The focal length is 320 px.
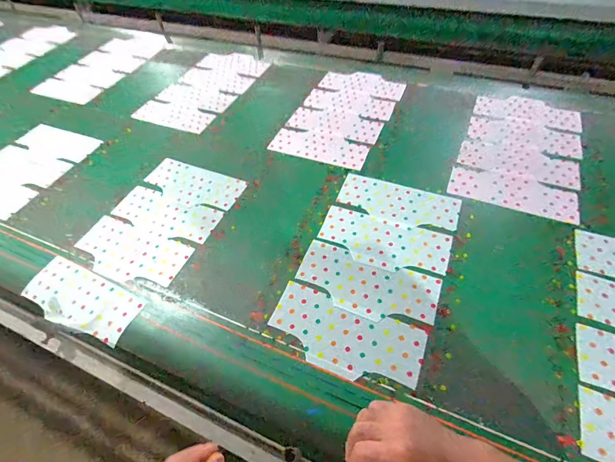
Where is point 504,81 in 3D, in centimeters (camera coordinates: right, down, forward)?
(74.5, -56.6, 122.7)

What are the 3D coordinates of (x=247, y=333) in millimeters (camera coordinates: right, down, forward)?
(-116, 198, 626)

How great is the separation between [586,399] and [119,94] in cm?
160.6

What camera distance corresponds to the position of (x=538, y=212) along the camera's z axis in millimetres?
773

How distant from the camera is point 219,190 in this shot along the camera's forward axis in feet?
2.87

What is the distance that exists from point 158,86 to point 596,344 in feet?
4.98

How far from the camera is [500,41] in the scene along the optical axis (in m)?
1.25

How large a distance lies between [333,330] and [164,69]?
1327mm

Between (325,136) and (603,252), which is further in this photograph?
(325,136)

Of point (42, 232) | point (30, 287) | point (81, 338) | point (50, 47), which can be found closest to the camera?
point (81, 338)

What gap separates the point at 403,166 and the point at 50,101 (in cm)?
134.2

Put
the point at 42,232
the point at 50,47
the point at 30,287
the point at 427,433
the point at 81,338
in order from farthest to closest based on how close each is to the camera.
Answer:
the point at 50,47 > the point at 42,232 > the point at 30,287 > the point at 81,338 > the point at 427,433

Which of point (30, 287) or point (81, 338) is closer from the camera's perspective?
point (81, 338)

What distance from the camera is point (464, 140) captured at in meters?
0.94

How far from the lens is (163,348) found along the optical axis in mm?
624

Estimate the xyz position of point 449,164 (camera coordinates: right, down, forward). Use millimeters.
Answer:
(389, -183, 890)

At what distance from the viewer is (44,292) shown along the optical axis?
716mm

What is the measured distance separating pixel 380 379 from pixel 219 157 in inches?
29.26

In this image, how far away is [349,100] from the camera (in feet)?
3.69

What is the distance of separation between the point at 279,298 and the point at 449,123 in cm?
75.5

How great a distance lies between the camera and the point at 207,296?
0.68m

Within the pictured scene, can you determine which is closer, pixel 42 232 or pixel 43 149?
pixel 42 232

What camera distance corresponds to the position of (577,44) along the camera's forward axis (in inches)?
43.17
